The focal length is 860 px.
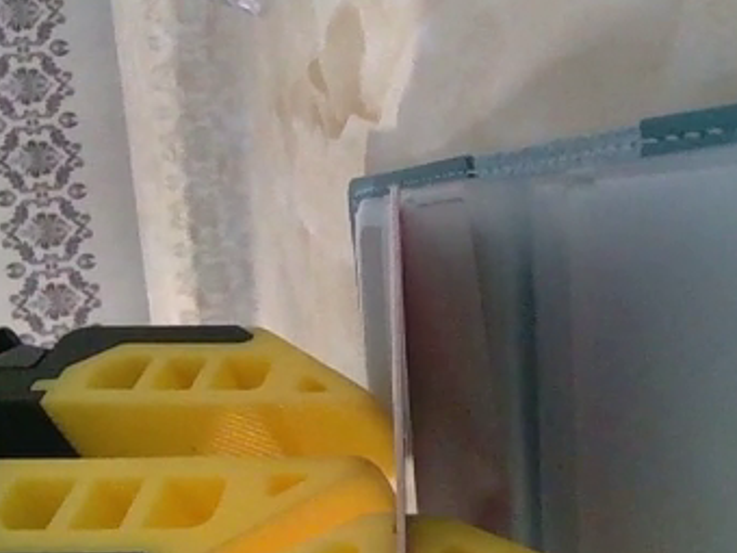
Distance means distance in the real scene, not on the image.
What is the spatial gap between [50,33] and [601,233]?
696mm

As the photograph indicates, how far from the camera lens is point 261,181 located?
272 mm

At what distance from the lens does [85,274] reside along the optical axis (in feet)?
2.38

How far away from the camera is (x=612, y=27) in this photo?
0.10m

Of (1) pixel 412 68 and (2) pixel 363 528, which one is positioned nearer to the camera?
(2) pixel 363 528

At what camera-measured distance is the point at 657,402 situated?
8.9cm

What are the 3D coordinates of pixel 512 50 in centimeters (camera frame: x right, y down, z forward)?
(2.1, -3.2, 11.9)

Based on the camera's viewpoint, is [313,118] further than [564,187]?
Yes

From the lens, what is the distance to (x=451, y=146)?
14.2 cm

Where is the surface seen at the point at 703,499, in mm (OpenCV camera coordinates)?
(33, 22, 84)

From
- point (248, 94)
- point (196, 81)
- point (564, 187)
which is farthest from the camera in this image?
point (196, 81)

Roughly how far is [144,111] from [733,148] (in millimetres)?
506

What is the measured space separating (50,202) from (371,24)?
0.61m

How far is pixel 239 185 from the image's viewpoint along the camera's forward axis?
0.30m

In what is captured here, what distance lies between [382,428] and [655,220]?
69 millimetres

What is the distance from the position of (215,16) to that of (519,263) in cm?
21.8

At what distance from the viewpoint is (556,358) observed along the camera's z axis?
0.11m

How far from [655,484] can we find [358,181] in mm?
102

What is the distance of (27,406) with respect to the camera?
5.94 inches

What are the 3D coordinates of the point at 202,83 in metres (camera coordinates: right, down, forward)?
(-0.066, -0.077, 0.340)

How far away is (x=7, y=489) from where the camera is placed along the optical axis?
0.13m

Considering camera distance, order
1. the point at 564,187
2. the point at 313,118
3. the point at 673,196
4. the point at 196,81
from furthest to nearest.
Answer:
the point at 196,81 → the point at 313,118 → the point at 564,187 → the point at 673,196

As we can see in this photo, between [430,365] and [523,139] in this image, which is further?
[430,365]
